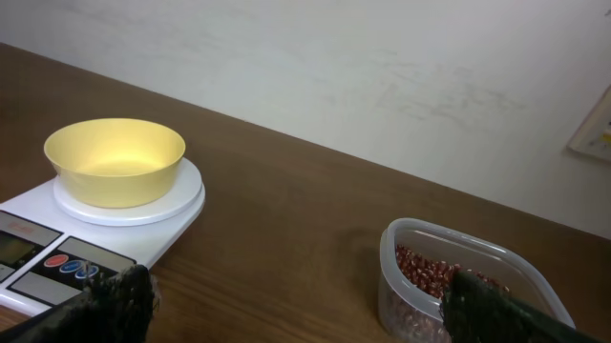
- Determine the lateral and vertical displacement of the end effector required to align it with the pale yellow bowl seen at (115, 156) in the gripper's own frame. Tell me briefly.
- Shift 8.5 inches to the left and 2.4 inches down.
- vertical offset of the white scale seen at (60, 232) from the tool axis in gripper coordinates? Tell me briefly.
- Shift 3.6 inches down.
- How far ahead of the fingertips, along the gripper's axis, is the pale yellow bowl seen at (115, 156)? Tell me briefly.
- Close to 10.0 inches.
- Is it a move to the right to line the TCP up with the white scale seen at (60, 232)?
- no
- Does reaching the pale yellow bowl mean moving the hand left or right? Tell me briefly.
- Pretty sure it's left.
